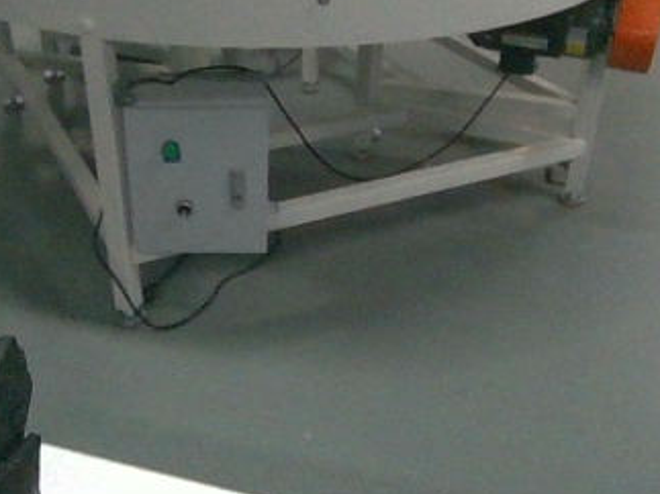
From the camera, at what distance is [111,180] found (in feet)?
4.713

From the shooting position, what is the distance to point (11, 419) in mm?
94

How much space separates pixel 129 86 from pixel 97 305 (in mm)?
494

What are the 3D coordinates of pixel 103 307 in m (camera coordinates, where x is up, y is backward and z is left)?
(-0.122, -1.677, 0.463)

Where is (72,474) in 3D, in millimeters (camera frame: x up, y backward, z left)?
(-109, -398, 123)

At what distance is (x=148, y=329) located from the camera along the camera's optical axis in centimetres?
163.5

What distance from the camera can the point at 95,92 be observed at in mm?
1341

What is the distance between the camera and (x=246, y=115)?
55.34 inches

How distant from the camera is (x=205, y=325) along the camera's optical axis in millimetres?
1645

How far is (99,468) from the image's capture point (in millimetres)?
404

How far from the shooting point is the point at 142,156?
4.655ft

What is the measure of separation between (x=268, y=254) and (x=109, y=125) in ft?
1.893

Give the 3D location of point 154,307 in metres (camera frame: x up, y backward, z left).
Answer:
(-0.122, -1.690, 0.361)

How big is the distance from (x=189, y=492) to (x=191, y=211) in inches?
44.71

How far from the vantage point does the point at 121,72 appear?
1454mm
